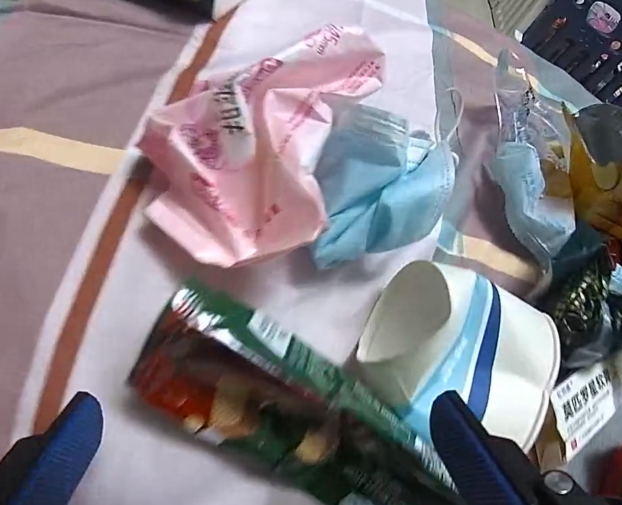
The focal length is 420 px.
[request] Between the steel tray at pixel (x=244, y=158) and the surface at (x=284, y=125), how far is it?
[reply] Not in the image
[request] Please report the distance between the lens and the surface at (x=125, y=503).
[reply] Approx. 12.0 centimetres
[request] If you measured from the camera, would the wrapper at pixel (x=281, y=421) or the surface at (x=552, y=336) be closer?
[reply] The wrapper at pixel (x=281, y=421)
